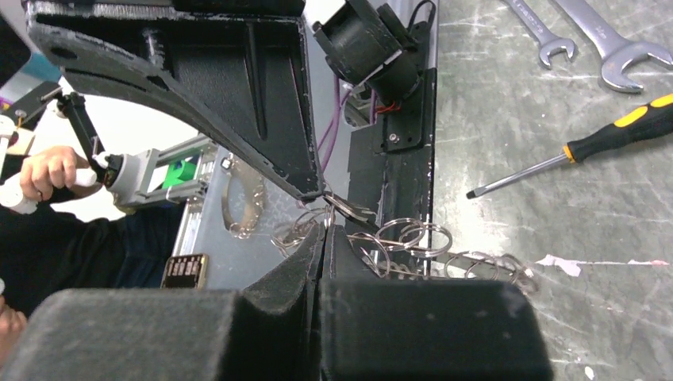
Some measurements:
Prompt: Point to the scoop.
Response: I can't see the scoop here.

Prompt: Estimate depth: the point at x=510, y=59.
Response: 15.5 inches

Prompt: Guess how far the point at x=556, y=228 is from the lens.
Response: 12.1 inches

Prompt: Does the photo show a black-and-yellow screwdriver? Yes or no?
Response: yes

